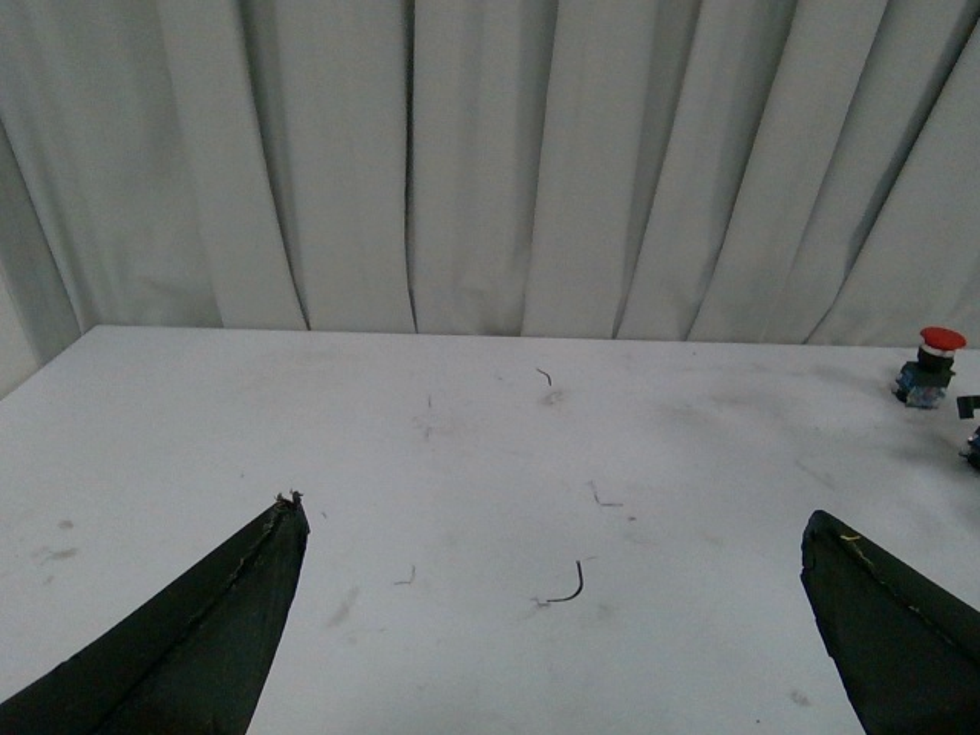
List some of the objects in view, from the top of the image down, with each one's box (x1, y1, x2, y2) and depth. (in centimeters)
1. gray curtain: [0, 0, 980, 390]; 59.2 cm
2. red emergency stop button: [920, 326, 966, 352]; 58.2 cm

